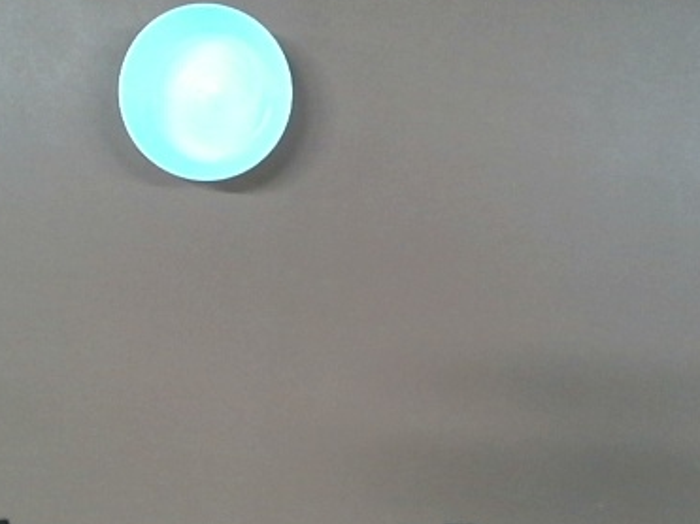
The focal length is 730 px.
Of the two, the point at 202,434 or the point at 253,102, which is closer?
the point at 253,102

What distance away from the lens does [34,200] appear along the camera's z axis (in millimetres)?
541

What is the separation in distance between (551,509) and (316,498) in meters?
0.188

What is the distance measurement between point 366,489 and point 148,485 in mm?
176

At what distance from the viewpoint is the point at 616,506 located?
1.959ft

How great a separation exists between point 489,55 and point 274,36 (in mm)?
159

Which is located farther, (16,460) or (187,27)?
(16,460)

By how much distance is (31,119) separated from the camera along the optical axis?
0.533 metres

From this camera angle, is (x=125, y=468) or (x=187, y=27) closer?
(x=187, y=27)

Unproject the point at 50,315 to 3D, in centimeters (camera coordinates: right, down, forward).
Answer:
(-23.5, 4.2, 55.2)

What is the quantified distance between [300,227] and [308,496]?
21.6 cm

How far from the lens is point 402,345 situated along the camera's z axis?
57.2cm

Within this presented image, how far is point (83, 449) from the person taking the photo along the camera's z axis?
566 millimetres

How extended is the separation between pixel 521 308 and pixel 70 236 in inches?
13.82

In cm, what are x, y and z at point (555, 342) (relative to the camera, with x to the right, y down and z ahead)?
(15.7, 6.2, 57.9)

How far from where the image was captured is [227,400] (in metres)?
0.568

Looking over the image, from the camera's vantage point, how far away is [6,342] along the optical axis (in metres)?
0.552

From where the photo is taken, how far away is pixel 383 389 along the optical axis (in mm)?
575

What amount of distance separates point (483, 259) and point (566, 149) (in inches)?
3.98

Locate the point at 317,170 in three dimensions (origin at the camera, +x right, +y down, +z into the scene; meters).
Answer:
(-0.025, -0.069, 0.552)

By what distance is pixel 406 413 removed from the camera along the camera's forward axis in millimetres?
578
